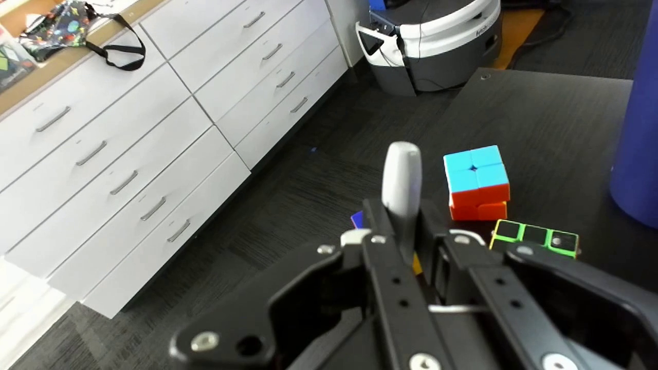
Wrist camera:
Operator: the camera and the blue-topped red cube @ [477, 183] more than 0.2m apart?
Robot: yes
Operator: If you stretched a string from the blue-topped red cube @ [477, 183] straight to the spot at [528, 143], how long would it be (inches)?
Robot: 4.9in
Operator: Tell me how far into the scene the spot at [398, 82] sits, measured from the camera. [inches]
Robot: 76.9in
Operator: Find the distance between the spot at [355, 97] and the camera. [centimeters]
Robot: 218.4cm
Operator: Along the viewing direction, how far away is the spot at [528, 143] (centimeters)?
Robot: 43.3cm
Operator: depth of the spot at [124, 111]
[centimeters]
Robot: 136.9cm
